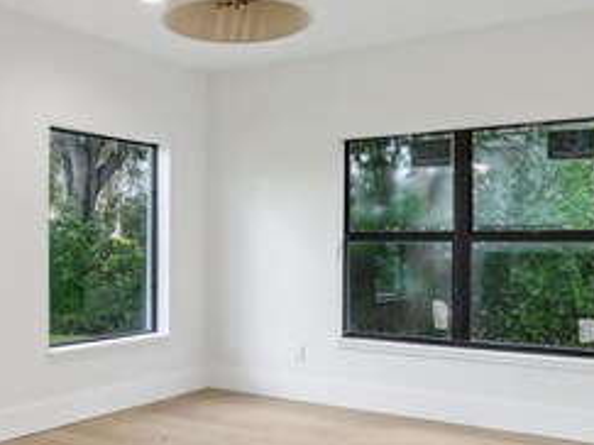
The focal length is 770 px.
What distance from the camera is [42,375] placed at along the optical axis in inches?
185

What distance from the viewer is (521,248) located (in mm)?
5172

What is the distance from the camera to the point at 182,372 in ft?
19.5

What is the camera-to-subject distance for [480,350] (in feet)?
17.1

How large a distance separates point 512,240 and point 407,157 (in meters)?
0.92

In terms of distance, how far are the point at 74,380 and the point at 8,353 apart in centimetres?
62

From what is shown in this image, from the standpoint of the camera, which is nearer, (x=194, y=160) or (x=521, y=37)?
(x=521, y=37)

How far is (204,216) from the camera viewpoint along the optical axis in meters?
6.25

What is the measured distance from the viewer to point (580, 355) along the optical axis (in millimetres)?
4974

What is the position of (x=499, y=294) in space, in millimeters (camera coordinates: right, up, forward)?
(1296, -478, 5250)

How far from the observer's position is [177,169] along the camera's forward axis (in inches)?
234

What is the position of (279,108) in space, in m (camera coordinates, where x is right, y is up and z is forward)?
(-0.15, 0.87, 5.98)

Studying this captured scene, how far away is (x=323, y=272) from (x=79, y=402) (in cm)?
201

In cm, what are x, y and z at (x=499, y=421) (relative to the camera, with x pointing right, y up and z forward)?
(127, -128, 510)

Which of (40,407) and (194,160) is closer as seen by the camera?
(40,407)

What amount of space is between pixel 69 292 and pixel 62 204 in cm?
60

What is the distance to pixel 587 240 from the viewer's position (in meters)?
4.97

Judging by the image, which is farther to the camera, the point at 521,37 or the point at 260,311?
the point at 260,311

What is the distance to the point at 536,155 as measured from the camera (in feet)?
16.9

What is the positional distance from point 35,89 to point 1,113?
330 mm

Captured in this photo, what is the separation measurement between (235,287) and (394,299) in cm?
129
